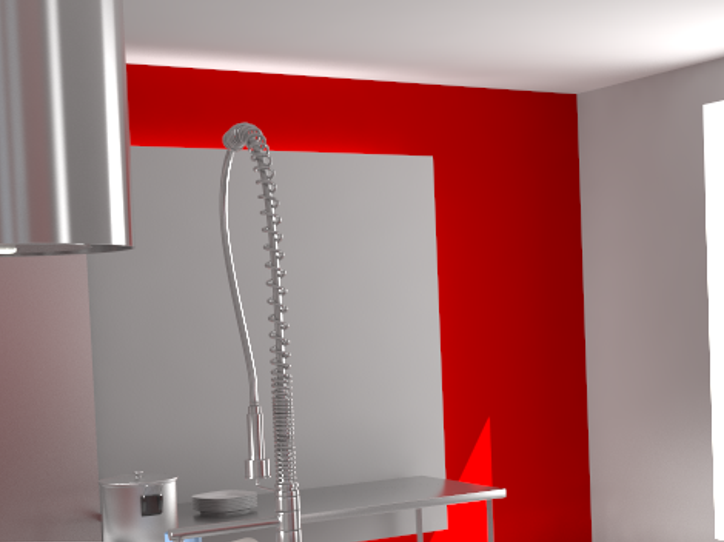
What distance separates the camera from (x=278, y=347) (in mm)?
2275

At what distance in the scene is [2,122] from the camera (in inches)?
124

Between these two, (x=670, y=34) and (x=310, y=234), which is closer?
(x=670, y=34)

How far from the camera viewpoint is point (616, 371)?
7.11 meters

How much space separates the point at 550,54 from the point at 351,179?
1.07m

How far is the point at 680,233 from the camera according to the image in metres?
6.66

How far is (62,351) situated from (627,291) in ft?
9.59

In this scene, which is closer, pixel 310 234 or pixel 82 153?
pixel 82 153

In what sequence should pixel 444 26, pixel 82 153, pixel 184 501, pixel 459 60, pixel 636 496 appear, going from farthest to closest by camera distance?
pixel 636 496
pixel 459 60
pixel 184 501
pixel 444 26
pixel 82 153

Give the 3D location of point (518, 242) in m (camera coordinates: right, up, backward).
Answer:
(0.82, 0.15, -7.17)

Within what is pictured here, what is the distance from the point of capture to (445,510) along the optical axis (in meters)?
6.55

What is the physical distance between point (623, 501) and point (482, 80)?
7.56ft

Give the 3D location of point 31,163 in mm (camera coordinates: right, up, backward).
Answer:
(-732, 234, -3176)

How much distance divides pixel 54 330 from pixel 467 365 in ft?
7.32

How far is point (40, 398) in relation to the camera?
562cm

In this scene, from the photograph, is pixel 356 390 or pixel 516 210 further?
pixel 516 210

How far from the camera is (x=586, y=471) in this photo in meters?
7.32

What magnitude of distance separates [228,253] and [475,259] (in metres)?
4.66

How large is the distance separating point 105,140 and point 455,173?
3.85 metres

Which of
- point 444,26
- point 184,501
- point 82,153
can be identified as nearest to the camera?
point 82,153

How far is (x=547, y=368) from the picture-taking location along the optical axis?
23.7 feet

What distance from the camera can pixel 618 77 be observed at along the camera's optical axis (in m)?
6.89

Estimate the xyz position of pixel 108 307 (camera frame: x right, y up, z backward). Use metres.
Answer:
(-1.05, -0.16, -5.84)
